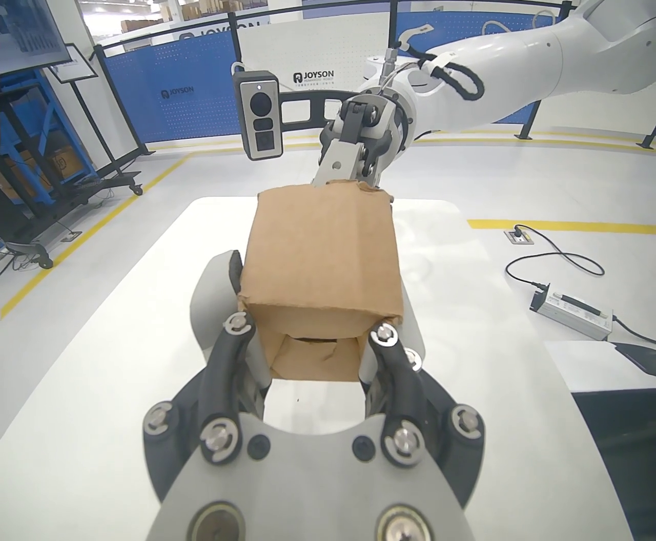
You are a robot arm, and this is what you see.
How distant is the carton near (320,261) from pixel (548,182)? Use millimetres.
Around 2531 mm.
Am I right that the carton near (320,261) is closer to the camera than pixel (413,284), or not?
Yes.
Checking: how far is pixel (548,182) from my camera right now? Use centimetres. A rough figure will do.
Around 175 cm.
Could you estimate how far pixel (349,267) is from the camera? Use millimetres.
Around 102 mm.
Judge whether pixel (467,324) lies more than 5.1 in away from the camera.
Yes.
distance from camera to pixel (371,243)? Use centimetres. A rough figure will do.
Around 11 cm.
